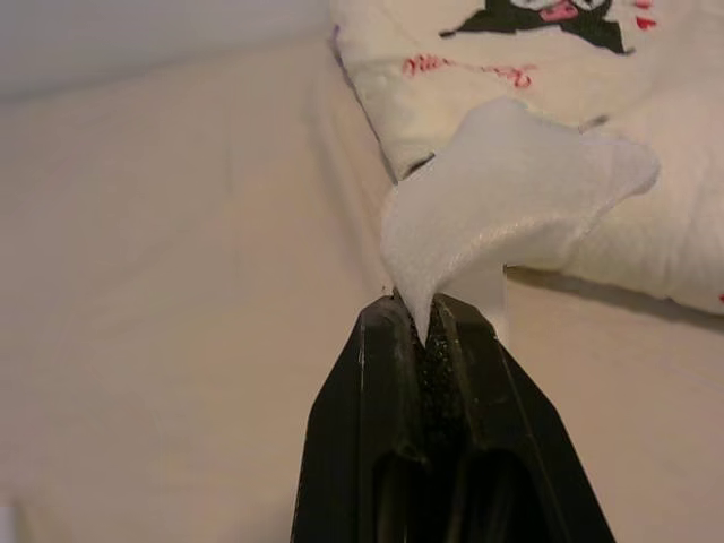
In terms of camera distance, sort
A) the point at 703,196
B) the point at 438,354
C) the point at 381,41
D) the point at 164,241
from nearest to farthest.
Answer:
the point at 438,354 < the point at 703,196 < the point at 164,241 < the point at 381,41

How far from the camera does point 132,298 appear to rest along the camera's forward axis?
0.42 m

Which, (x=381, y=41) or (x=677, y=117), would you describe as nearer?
(x=677, y=117)

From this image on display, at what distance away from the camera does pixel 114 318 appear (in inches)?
15.98

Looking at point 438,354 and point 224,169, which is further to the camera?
point 224,169

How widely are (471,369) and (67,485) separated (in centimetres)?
35.9

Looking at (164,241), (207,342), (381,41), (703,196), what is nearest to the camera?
(703,196)

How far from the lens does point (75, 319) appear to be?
0.41m

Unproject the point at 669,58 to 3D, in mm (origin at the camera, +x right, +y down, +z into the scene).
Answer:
(317, -219, 475)

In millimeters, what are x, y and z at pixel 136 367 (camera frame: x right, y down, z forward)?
(-184, 79, 371)

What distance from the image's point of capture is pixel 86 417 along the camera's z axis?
34.8cm

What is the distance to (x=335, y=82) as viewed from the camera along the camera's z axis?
0.61 meters

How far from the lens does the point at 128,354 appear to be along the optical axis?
0.38 metres

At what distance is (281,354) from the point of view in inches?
14.25

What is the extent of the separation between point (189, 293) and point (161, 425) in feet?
0.40

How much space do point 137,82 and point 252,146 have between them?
0.39 m

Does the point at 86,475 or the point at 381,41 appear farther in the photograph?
the point at 381,41

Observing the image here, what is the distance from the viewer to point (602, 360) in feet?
1.05

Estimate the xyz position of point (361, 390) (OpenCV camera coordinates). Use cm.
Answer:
(0.0, 1.7, 6.5)

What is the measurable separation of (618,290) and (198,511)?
13.29 inches

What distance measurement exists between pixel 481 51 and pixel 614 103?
0.530 ft

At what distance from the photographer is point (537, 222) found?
9.5cm

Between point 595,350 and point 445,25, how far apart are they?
1.442 feet
